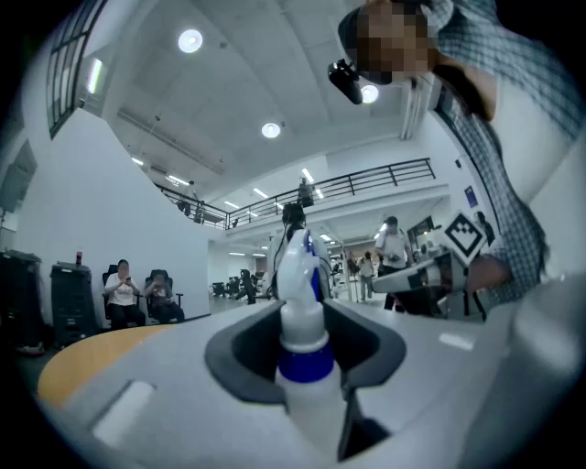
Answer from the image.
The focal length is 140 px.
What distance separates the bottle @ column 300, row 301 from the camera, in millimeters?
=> 83 millimeters
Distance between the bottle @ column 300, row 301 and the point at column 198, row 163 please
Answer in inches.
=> 210.9 inches
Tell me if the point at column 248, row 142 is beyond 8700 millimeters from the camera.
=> No
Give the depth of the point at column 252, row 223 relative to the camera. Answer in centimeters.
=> 385.4 centimeters
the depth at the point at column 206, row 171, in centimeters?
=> 413.5 centimeters
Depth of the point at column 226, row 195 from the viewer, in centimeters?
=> 460.9 centimeters
